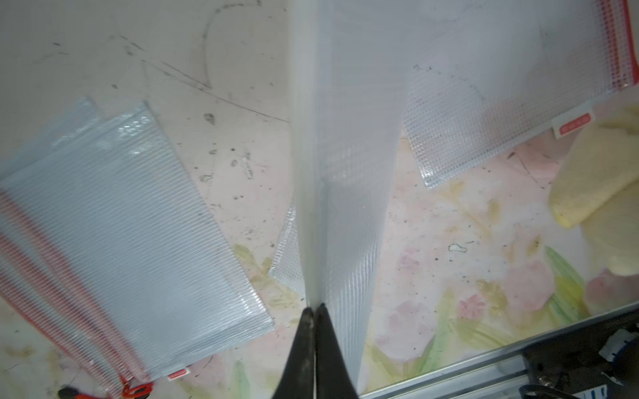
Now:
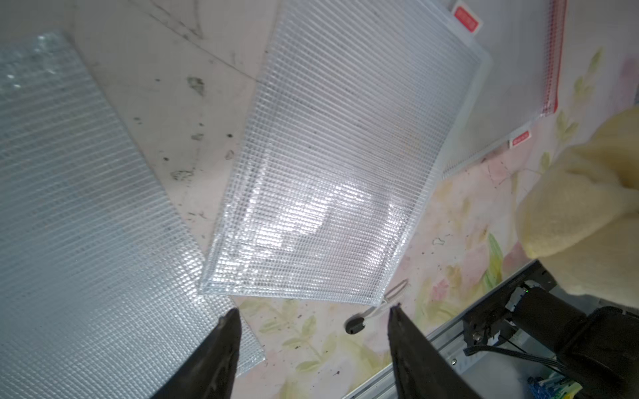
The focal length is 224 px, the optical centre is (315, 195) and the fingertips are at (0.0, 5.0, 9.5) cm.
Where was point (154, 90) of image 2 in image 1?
[187, 125]
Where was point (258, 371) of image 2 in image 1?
[271, 340]
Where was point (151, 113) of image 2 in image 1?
[187, 139]
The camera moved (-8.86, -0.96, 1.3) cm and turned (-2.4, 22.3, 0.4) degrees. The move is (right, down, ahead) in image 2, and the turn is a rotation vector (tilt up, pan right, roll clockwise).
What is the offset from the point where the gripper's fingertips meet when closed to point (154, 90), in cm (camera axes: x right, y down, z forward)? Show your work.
Match in image 1: (187, 125)
Lens distortion: small
With the camera's turn undone = (187, 125) rotated by (2.4, -22.3, -0.4) degrees = (22, 84)
Shift in x = 22 − 154 = -132 px
Pixels from centre = 22 − 315 = -293 px
Depth = (focal length × move right − pixels from centre × move ahead) / shift = (224 × (-8.86) − (-293) × 1.3) / (-132) = (-1984.64 − (-380.9)) / (-132) = -1603.74 / (-132) = 12.1 cm
Right of the camera ≈ -8.7 cm
Down from the camera ≈ -5.3 cm
From the fingertips = (right, down, depth) − fingertips = (-8.7, -5.3, 12.1) − (0.0, 5.0, 9.5) = (-8.7, -10.3, 2.6) cm
Between the fingers? no
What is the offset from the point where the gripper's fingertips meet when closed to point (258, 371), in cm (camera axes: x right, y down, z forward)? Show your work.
Match in image 1: (271, 340)
Lens distortion: small
With the camera's turn undone = (271, 340) rotated by (2.4, -22.3, -0.4) degrees = (171, 351)
Shift in x = 171 − 258 = -87 px
Pixels from centre = 171 − 315 = -144 px
Depth = (focal length × move right − pixels from centre × move ahead) / shift = (224 × (-8.86) − (-144) × 1.3) / (-87) = (-1984.64 − (-187.2)) / (-87) = -1797.44 / (-87) = 20.7 cm
Right of the camera ≈ -5.3 cm
Down from the camera ≈ 15.4 cm
From the fingertips = (right, down, depth) − fingertips = (-5.3, 15.4, 20.7) − (0.0, 5.0, 9.5) = (-5.3, 10.4, 11.2) cm
Between the fingers? no
